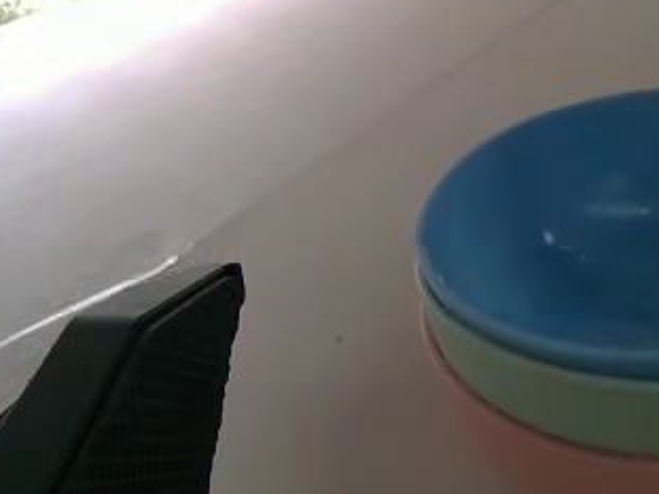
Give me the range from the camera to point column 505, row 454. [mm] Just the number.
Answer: 212
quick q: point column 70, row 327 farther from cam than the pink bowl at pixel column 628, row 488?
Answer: no
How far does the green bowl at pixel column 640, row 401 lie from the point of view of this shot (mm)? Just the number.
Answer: 173
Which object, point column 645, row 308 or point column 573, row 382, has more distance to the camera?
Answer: point column 645, row 308
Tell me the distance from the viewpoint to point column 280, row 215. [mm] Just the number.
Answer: 402
